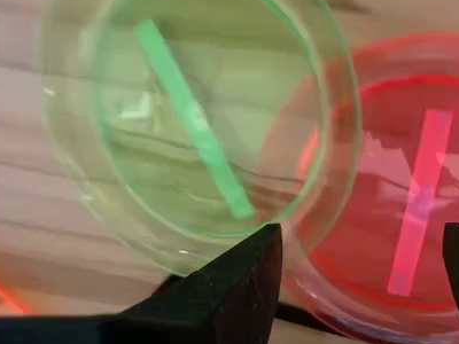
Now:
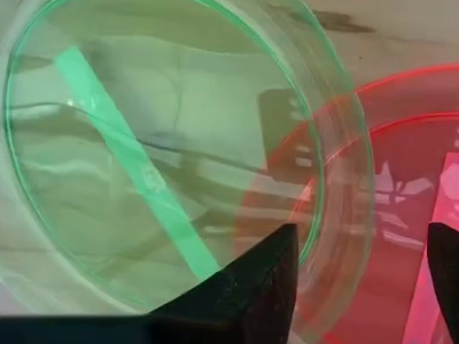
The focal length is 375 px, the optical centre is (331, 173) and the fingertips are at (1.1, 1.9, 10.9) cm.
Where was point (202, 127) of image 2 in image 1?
[236, 86]
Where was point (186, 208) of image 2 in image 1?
[224, 151]
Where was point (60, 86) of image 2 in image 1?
[137, 51]
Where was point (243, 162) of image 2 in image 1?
[265, 114]
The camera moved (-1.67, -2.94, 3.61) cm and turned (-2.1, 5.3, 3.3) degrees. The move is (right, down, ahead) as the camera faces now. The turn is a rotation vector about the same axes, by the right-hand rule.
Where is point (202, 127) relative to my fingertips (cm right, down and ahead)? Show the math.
Match in image 1: (236, 86)
Lens distortion: small
Without the rotation = (236, 86) rotated by (2.1, -5.3, -3.3) degrees = (192, 75)
Shift in y = 75 - 127 = -52 px
Pixels from centre = 75 - 173 = -98 px
Depth = (focal length * move down - pixels from centre * move ahead) / shift = (375 * (-2.94) - (-98) * 3.61) / (-52) = (-1102.5 - (-353.78)) / (-52) = -748.72 / (-52) = 14.4 cm
Right of the camera = (x - centre x) * depth / focal length = (202 - 331) * 14.4 / 375 = -5.0 cm
Down from the camera = (y - centre y) * depth / focal length = (127 - 173) * 14.4 / 375 = -1.8 cm
Offset = (right, down, depth) - fingertips = (-5.0, -1.8, 14.4) - (1.1, 1.9, 10.9) = (-6.1, -3.7, 3.5) cm
Would the fingertips close on that exact spot? no
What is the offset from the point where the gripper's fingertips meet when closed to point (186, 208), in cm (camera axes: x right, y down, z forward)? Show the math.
Match in image 1: (224, 151)
Lens distortion: small
Without the rotation = (224, 151) rotated by (2.1, -5.3, -3.3) degrees = (183, 144)
Shift in y = 144 - 208 = -64 px
Pixels from centre = 144 - 173 = -29 px
Depth = (focal length * move down - pixels from centre * move ahead) / shift = (375 * (-2.94) - (-29) * 3.61) / (-64) = (-1102.5 - (-104.69)) / (-64) = -997.81 / (-64) = 15.6 cm
Right of the camera = (x - centre x) * depth / focal length = (186 - 331) * 15.6 / 375 = -6.0 cm
Down from the camera = (y - centre y) * depth / focal length = (208 - 173) * 15.6 / 375 = 1.5 cm
Offset = (right, down, depth) - fingertips = (-6.0, 1.5, 15.6) - (1.1, 1.9, 10.9) = (-7.1, -0.4, 4.7) cm
Would the fingertips close on that exact spot? no
